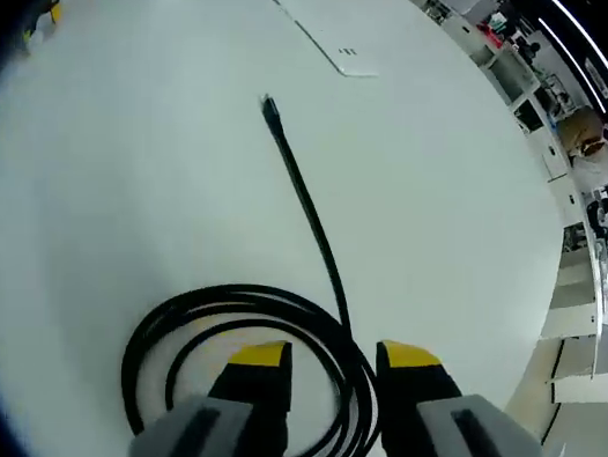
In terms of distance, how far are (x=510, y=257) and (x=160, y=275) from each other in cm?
36.9

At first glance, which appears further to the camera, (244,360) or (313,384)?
(313,384)

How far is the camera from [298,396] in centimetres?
12.2

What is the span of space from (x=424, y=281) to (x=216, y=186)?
167mm

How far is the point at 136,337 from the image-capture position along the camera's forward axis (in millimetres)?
101

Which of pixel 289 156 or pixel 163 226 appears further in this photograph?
pixel 289 156

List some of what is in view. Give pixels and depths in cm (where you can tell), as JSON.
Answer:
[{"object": "black Type-C cable", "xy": [297, 303]}, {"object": "flat white panel", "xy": [318, 45], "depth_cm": 22.3}, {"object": "white table", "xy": [124, 164]}]

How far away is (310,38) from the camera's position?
224mm

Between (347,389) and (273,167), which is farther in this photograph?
(273,167)

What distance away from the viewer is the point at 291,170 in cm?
16.3

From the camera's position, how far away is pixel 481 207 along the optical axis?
0.770 feet

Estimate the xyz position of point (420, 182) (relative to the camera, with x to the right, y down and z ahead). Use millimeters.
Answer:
(106, -44, 204)

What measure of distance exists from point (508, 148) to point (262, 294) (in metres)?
0.510

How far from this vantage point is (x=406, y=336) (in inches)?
6.13

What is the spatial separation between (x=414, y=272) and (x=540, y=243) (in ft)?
1.227

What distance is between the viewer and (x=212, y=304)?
0.122 meters

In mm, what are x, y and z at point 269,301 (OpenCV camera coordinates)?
(-19, 40, 130)

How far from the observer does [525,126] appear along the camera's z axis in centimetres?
114.3
